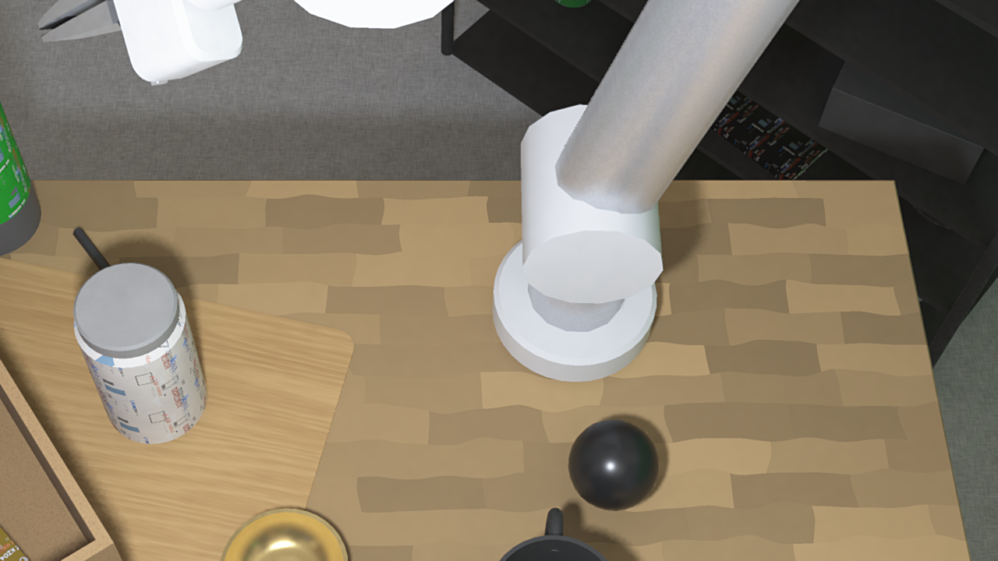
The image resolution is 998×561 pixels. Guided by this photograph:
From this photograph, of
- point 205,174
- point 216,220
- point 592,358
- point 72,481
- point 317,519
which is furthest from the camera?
point 205,174

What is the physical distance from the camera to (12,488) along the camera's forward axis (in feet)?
3.608

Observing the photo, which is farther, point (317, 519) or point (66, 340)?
point (66, 340)

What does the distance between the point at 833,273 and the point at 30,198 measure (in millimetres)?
651

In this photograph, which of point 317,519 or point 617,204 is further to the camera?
point 317,519

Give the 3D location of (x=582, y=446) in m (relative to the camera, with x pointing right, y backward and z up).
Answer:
(0.060, -1.081, -0.119)

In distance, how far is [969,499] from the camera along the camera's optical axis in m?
1.914

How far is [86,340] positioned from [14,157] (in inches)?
8.44

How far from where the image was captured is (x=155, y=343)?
1011mm

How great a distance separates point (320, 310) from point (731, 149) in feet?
3.059

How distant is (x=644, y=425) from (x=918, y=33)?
30.33 inches

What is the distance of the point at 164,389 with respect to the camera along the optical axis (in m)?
1.057

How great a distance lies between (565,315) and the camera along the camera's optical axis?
3.721 ft

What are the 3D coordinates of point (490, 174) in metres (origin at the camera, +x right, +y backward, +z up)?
(-0.013, -2.145, 0.151)

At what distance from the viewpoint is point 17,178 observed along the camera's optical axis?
3.806 feet

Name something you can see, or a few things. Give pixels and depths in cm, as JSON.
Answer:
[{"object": "jar", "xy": [140, 352], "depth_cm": 101.0}]

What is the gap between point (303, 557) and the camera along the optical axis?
108.1cm

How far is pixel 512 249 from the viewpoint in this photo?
119.2cm
